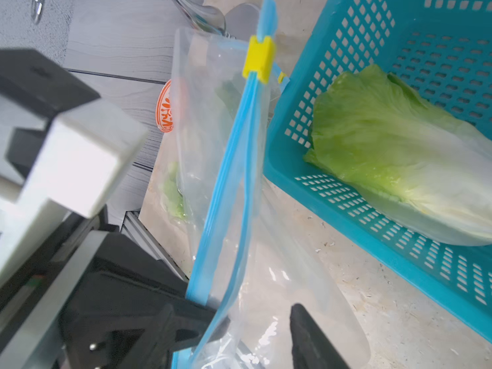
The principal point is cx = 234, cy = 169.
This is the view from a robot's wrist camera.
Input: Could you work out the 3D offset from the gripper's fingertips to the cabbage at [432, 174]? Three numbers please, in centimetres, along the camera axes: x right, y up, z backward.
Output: [15.3, 5.4, -7.8]
